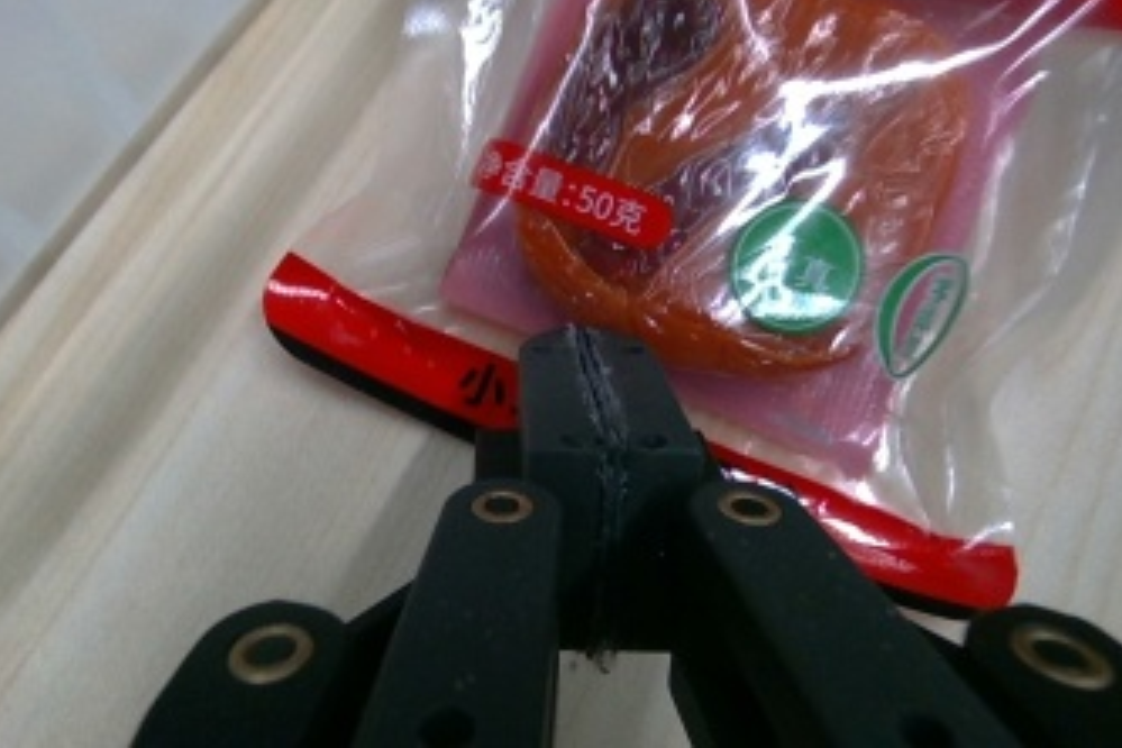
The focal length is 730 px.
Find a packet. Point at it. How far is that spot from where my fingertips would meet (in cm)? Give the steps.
Where the fingertips would meet: at (578, 392), depth ≈ 11.4 cm
Packet: at (769, 153), depth ≈ 10.1 cm
Ahead = object depth - fingertip depth = 10.1 - 11.4 = -1.3 cm
Right of the fingertips ≈ 2.6 cm
Down from the fingertips ≈ -3.4 cm
Straight-line distance = sqrt(ahead^2 + right^2 + down^2) = sqrt((-1.3)^2 + 2.6^2 + (-3.4)^2) = 4.5 cm
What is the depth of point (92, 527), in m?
0.108
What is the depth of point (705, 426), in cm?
9.8
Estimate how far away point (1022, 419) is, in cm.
11.8
